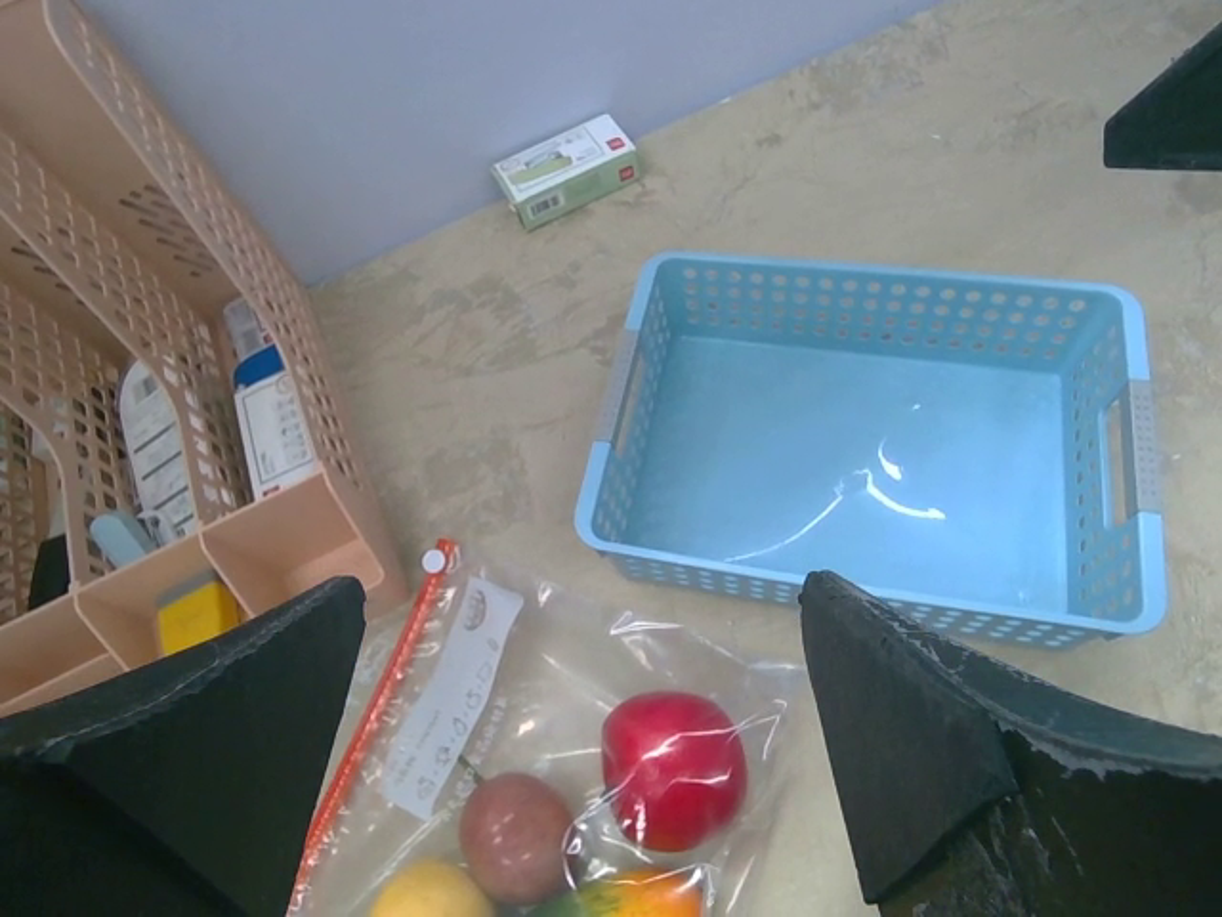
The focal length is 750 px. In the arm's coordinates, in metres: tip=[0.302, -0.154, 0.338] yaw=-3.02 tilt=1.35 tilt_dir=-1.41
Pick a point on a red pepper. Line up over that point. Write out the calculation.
Red pepper: pixel (673, 768)
Where the gripper would land: (679, 761)
Error right in the picture: about -0.002 m
Error up in the picture: about -0.004 m
Picture right, in the arm's axes = (cos(yaw), sin(yaw)) = (cos(-3.02), sin(-3.02)) = (-0.993, -0.121)
Picture up, in the arm's axes = (-sin(yaw), cos(yaw)) = (0.121, -0.993)
Move = error right * picture right + error up * picture up = -0.002 * (-0.993, -0.121) + (-0.004) * (0.121, -0.993) = (0.002, 0.004) m
Goal = tip + move = (0.302, -0.154) + (0.002, 0.004) = (0.304, -0.150) m
Distance to move = sqrt(0.002^2 + 0.004^2) = 0.004 m
Lined up before moving (within 0.02 m)? 0.004 < 0.02, so yes
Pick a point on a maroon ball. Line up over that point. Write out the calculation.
Maroon ball: pixel (512, 835)
Where the gripper would land: (679, 761)
Error right in the picture: about -0.088 m
Error up in the picture: about -0.031 m
Picture right, in the arm's axes = (cos(yaw), sin(yaw)) = (cos(-3.02), sin(-3.02)) = (-0.993, -0.121)
Picture up, in the arm's axes = (-sin(yaw), cos(yaw)) = (0.121, -0.993)
Move = error right * picture right + error up * picture up = -0.088 * (-0.993, -0.121) + (-0.031) * (0.121, -0.993) = (0.084, 0.041) m
Goal = tip + move = (0.302, -0.154) + (0.084, 0.041) = (0.386, -0.113) m
Distance to move = sqrt(0.084^2 + 0.041^2) = 0.093 m
Lined up before moving (within 0.02 m)? 0.093 >= 0.02, so no
